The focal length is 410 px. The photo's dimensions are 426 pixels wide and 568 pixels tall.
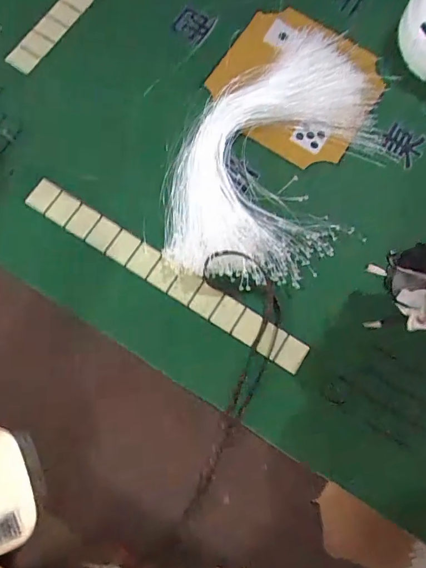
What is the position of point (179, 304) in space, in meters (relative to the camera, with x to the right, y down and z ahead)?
(-0.042, 0.025, 0.507)

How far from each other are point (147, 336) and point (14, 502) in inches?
8.29

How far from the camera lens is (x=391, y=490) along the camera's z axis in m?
0.469

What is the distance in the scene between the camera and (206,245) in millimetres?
487

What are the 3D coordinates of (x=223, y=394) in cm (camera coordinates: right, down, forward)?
(1.2, 13.1, 48.5)

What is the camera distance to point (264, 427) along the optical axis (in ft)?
1.553

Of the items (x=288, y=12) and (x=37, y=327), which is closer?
(x=37, y=327)

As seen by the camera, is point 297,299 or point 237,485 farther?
point 297,299

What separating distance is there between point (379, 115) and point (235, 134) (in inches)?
7.83

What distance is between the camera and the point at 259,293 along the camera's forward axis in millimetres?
512

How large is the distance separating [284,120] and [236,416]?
391mm

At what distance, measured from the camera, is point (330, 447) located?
0.478m

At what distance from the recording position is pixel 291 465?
0.473 metres

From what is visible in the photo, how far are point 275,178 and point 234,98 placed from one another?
0.117 metres

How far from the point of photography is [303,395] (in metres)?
0.488

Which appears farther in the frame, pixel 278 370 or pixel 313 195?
pixel 313 195

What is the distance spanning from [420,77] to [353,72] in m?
0.105

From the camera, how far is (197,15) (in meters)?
0.591

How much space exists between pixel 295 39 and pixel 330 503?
0.613 metres

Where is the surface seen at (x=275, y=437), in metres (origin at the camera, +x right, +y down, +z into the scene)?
(0.071, 0.177, 0.469)

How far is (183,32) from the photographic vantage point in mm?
584
